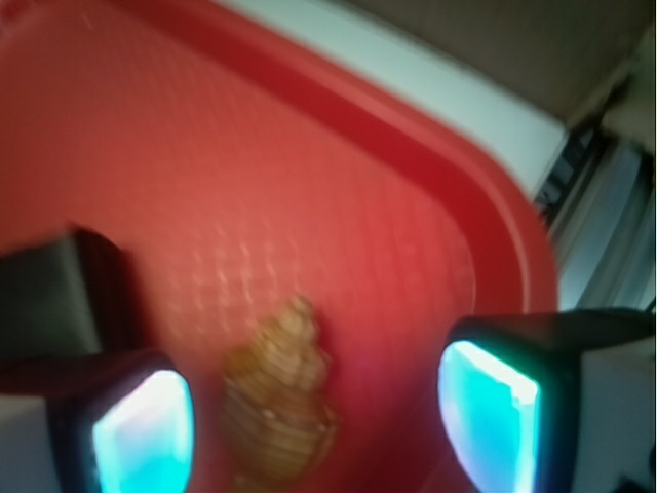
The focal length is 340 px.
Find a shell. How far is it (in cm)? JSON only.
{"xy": [280, 400], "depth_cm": 9.7}
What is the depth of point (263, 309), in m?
0.112
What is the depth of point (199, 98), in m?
0.134
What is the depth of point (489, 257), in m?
0.108
